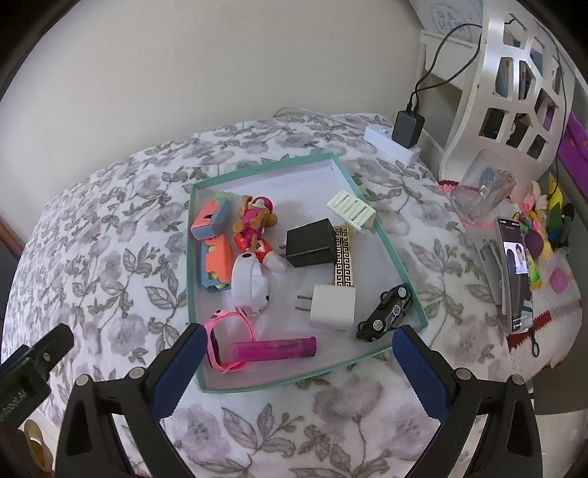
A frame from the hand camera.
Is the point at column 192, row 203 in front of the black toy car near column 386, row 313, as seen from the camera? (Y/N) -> N
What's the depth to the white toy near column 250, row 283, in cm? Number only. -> 20.3
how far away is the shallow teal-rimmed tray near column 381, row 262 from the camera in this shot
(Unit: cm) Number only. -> 25.7
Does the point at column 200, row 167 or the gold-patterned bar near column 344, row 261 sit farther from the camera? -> point at column 200, row 167
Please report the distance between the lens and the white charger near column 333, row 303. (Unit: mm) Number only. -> 208
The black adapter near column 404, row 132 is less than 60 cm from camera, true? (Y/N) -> Y
